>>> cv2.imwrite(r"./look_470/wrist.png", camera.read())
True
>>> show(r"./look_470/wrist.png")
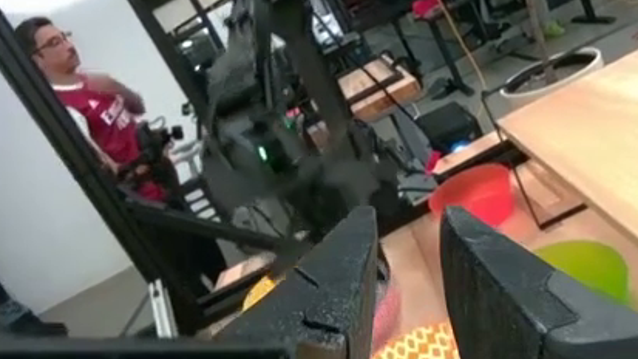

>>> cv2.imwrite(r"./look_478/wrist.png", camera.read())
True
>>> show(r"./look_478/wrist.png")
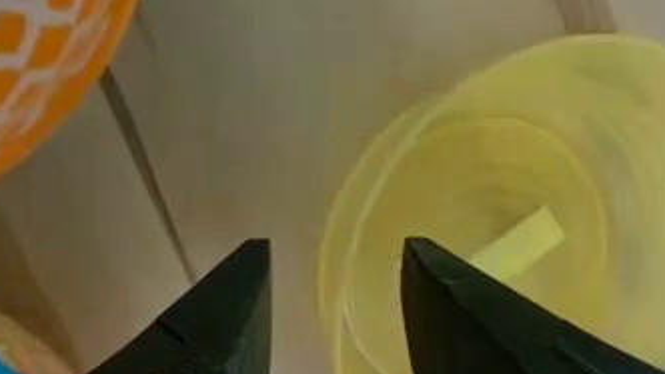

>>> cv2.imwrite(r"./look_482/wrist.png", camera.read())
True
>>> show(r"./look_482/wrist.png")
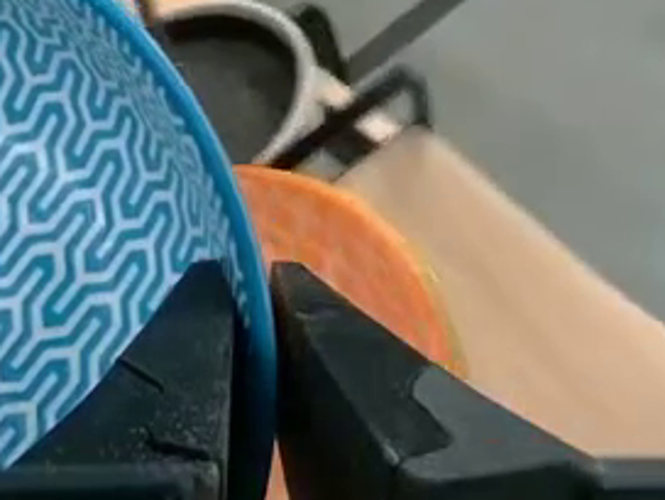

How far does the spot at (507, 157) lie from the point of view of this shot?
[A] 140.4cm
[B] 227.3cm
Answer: A
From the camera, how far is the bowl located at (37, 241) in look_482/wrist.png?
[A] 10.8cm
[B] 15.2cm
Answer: A
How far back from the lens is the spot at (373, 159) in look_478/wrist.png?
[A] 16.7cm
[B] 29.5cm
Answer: A
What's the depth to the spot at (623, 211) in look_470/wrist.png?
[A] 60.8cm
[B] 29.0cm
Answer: B
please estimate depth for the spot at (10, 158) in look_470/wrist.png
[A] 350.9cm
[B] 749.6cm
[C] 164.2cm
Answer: A
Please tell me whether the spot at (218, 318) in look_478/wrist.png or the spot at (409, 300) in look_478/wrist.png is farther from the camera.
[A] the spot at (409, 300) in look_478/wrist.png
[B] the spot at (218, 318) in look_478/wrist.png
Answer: A
